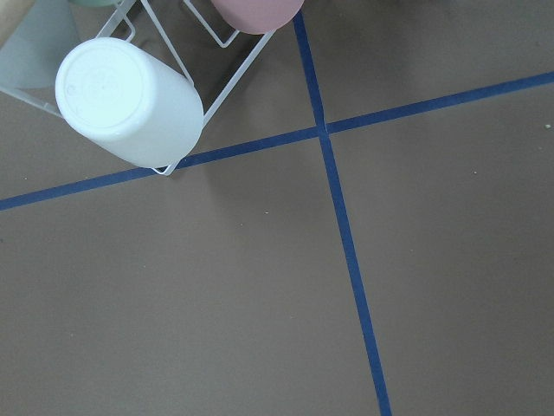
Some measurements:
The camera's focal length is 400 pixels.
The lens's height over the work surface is 37.3 centimeters.
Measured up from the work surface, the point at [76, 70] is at 16.3 centimeters.
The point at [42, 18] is 12.2 centimeters above the work surface.
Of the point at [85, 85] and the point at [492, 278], the point at [85, 85] is higher.
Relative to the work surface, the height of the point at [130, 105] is 15.9 centimeters.
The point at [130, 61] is 16.0 centimeters above the work surface.
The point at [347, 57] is 0.0 centimeters above the work surface.
